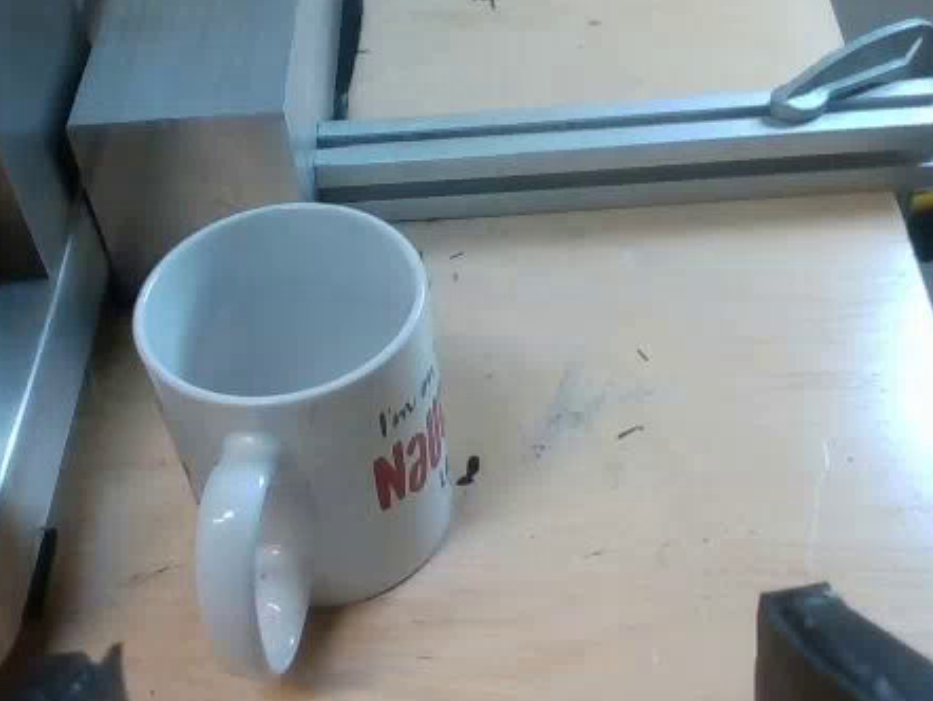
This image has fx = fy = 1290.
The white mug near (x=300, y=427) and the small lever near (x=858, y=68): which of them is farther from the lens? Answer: The small lever is deeper.
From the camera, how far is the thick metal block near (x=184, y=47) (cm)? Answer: Looks like 47.1 centimeters.
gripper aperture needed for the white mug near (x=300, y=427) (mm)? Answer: About 73 millimeters across.
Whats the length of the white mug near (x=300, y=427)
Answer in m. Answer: Around 0.121 meters, longest side.
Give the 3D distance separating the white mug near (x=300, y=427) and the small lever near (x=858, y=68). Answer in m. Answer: Just about 0.282 meters.
